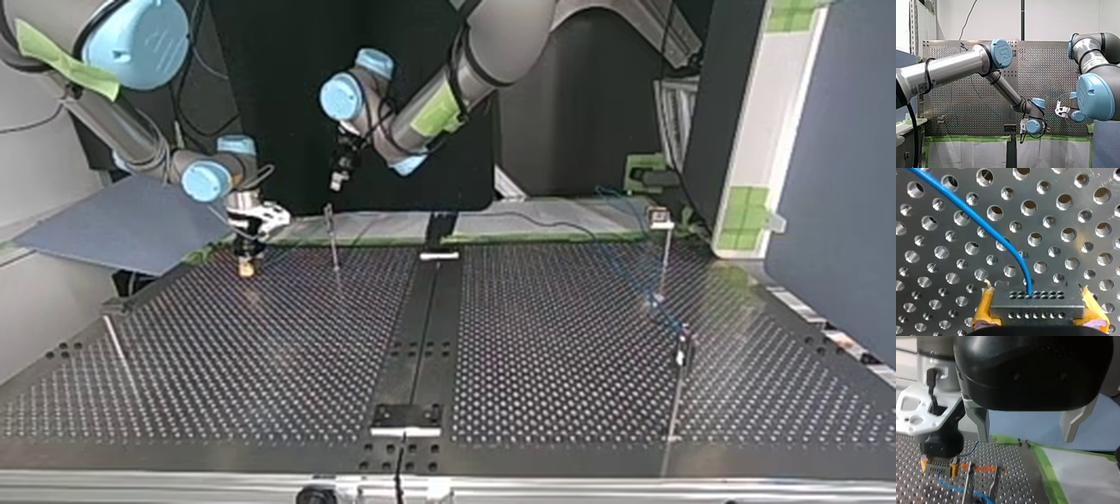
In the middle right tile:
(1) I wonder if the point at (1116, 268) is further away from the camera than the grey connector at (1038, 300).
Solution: Yep
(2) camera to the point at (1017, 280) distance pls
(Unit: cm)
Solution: 17.2 cm
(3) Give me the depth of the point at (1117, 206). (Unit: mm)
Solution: 145 mm
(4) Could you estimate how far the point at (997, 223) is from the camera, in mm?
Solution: 153 mm
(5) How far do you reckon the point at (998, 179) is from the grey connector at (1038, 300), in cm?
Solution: 6.9 cm
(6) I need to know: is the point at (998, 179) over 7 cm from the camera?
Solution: Yep
